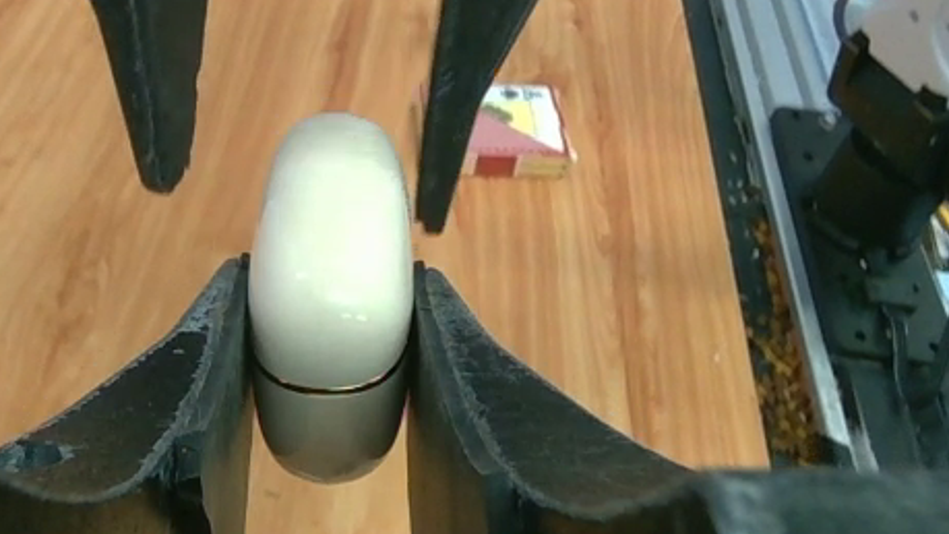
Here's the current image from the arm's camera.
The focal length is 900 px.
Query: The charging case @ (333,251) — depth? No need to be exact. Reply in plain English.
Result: Measured from the camera, the charging case @ (333,251) is 12cm away.
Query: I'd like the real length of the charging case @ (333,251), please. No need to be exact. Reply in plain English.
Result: Measured along its longest side, the charging case @ (333,251) is about 5cm.
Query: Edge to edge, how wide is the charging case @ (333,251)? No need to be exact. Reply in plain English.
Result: The charging case @ (333,251) is roughly 2cm across.
